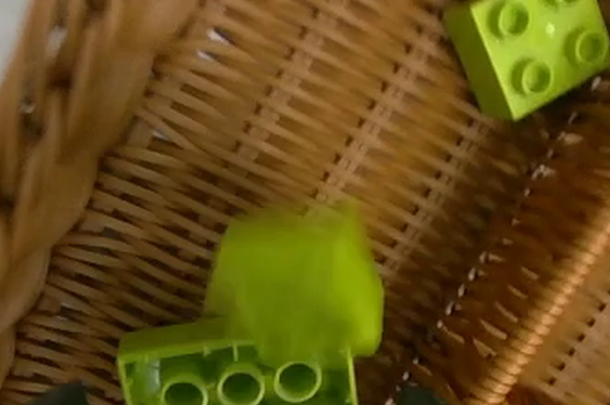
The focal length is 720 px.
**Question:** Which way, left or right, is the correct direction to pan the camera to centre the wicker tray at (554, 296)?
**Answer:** right

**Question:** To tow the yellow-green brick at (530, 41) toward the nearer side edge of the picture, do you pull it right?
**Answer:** yes

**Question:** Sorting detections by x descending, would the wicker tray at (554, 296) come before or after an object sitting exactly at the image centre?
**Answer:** before

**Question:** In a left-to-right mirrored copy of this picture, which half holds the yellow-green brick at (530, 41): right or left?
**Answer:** left

